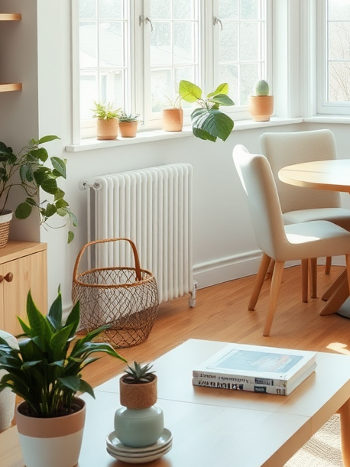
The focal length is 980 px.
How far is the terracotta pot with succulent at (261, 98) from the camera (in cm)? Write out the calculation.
Edge pixels: (261, 79), (261, 121)
Real size: about 24.9 cm
Size in pixels = 121 - 79 = 42 px
Distance = focal length * real size / size in pixels = 980 * 24.9 / 42 = 581.0 cm
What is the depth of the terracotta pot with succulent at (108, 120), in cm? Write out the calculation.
Edge pixels: (105, 102), (105, 140)
Real size: about 18.9 cm
Size in pixels = 140 - 102 = 38 px
Distance = focal length * real size / size in pixels = 980 * 18.9 / 38 = 487.4 cm
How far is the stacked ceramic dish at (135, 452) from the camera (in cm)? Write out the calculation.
Edge pixels: (106, 447), (172, 443)
Real size: about 15.4 cm
Size in pixels = sqrt((172 - 106)^2 + (447 - 443)^2) = 66 px
Distance = focal length * real size / size in pixels = 980 * 15.4 / 66 = 228.7 cm
